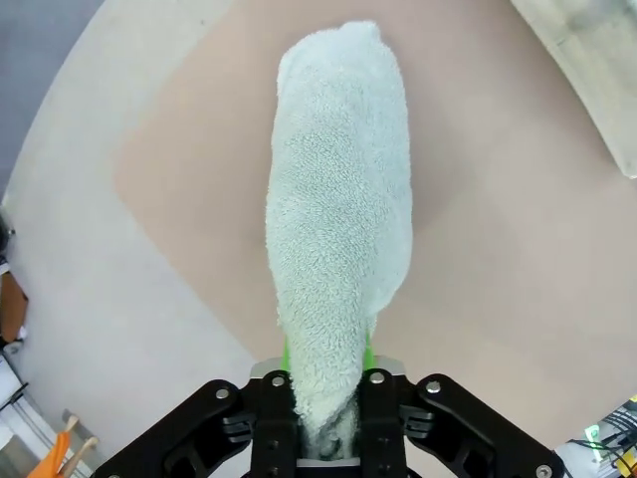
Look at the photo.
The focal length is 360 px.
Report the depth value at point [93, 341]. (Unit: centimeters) 167.2
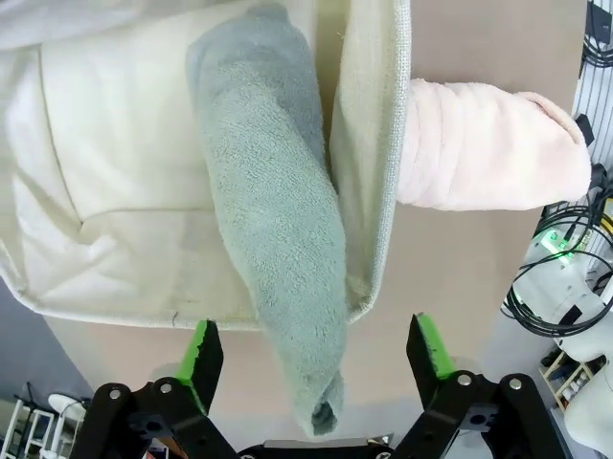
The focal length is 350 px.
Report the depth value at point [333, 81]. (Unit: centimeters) 25.4
